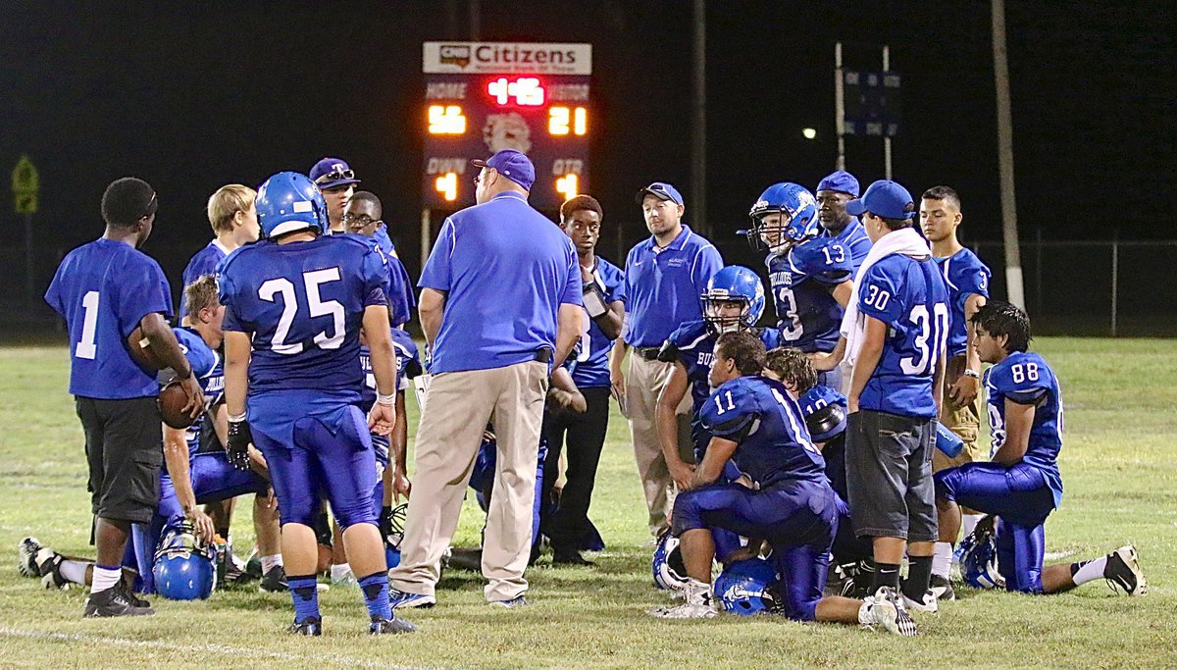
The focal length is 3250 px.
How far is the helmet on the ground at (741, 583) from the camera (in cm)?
1425.8
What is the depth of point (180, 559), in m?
14.92
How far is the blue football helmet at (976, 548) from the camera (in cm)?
1563.3
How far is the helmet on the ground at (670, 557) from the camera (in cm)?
1532.0
